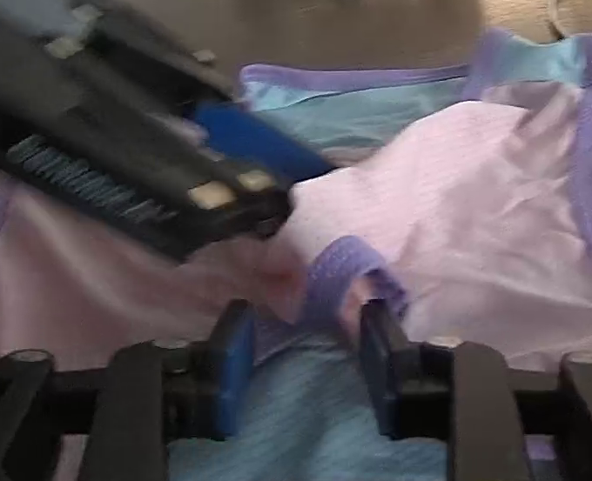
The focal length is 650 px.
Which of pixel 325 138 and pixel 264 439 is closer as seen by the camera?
pixel 264 439

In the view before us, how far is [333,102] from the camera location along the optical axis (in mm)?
314

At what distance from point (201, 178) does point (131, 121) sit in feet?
0.074

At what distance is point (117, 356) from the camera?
9.4cm

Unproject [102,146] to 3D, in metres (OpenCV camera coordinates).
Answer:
(-0.044, -0.021, 0.142)

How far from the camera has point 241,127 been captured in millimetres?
212

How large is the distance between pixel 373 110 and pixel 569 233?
130 millimetres

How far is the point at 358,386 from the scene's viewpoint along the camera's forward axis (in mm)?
171

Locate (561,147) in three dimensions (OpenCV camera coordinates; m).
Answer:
(0.098, -0.033, 0.226)

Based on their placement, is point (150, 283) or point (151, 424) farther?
point (150, 283)

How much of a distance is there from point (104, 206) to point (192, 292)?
76 mm

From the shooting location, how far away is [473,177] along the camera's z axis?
0.225m

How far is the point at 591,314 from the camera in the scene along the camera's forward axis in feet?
0.529

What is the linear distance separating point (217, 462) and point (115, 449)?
98 mm

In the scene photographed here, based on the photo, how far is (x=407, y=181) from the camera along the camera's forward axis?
0.704 feet

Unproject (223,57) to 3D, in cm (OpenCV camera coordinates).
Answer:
(-5.0, -12.5, 43.4)

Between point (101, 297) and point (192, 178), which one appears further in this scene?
point (101, 297)

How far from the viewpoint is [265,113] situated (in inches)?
12.57

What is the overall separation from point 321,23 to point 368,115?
177 mm

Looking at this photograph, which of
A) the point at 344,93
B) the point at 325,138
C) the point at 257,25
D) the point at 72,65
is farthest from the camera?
the point at 257,25

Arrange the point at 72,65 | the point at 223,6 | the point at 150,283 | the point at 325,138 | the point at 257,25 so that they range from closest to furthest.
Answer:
the point at 72,65
the point at 150,283
the point at 325,138
the point at 257,25
the point at 223,6

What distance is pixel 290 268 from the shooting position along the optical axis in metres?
0.188

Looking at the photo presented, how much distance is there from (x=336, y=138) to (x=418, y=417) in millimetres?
201
